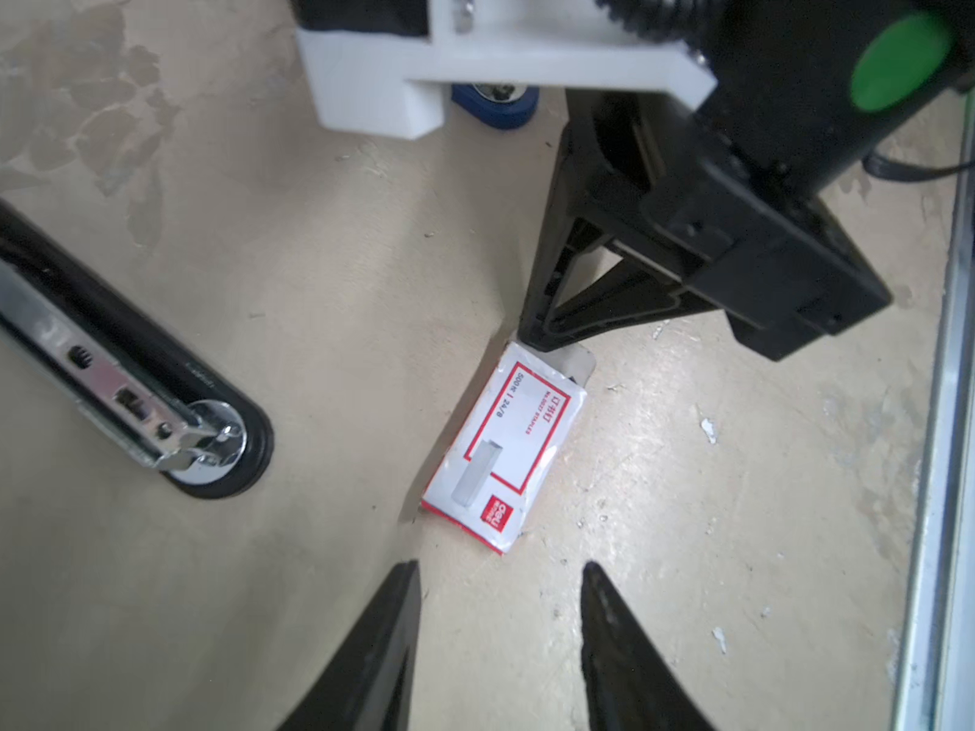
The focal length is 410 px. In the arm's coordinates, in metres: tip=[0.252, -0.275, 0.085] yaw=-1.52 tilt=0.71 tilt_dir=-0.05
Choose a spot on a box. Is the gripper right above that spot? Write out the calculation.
Box: at (492, 470)
Where the gripper would land: (478, 538)
Offset right in the picture ≈ 0.005 m
Offset up in the picture ≈ 0.024 m
Picture right, in the arm's axes = (cos(yaw), sin(yaw)) = (cos(-1.52), sin(-1.52)) = (0.051, -0.999)
Picture up, in the arm's axes = (-sin(yaw), cos(yaw)) = (0.999, 0.051)
Move = offset right * picture right + offset up * picture up = 0.005 * (0.051, -0.999) + 0.024 * (0.999, 0.051) = (0.024, -0.004) m
Target = tip + move = (0.252, -0.275) + (0.024, -0.004) = (0.276, -0.279) m
Distance to move = sqrt(0.024^2 + (-0.004)^2) = 0.024 m
Lined up (within 0.02 m)? 0.024 >= 0.02, so no
